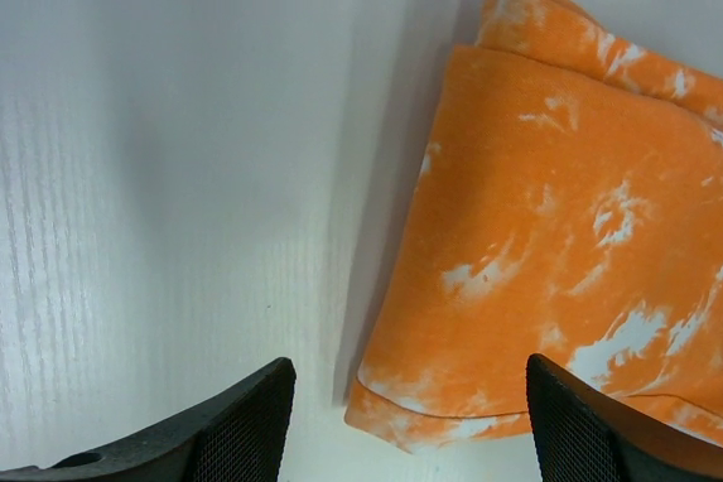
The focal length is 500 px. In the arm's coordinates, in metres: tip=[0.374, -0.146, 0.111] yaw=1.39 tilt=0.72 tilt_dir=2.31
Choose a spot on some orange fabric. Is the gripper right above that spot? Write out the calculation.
Orange fabric: pixel (607, 221)
Going straight down, the gripper lands at: (307, 284)
Error right in the image ≈ 0.125 m
Error up in the image ≈ 0.028 m
Image right, in the arm's axes = (cos(yaw), sin(yaw)) = (cos(1.39), sin(1.39)) = (0.180, 0.984)
Image up, in the arm's axes = (-sin(yaw), cos(yaw)) = (-0.984, 0.180)
Move = error right * image right + error up * image up = 0.125 * (0.180, 0.984) + 0.028 * (-0.984, 0.180) = (-0.005, 0.128) m
Target = tip + move = (0.374, -0.146) + (-0.005, 0.128) = (0.369, -0.018) m
Length of the move = sqrt((-0.005)^2 + 0.128^2) = 0.128 m
Lined up (within 0.02 m)? 0.128 >= 0.02, so no
